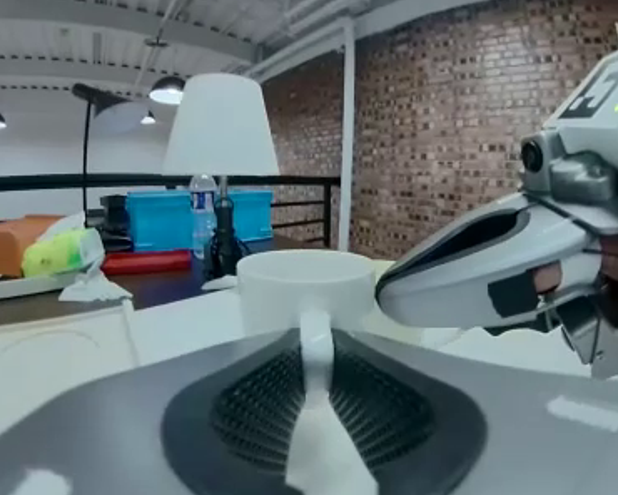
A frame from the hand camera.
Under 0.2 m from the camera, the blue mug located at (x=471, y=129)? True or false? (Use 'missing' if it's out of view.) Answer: missing
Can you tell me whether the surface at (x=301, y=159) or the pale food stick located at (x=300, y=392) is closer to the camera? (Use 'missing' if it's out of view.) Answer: missing
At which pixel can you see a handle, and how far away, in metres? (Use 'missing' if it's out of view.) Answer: (x=314, y=357), 0.10 m
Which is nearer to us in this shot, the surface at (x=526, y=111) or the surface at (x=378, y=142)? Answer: surface at (x=526, y=111)
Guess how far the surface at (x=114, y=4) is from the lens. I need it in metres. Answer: 1.62
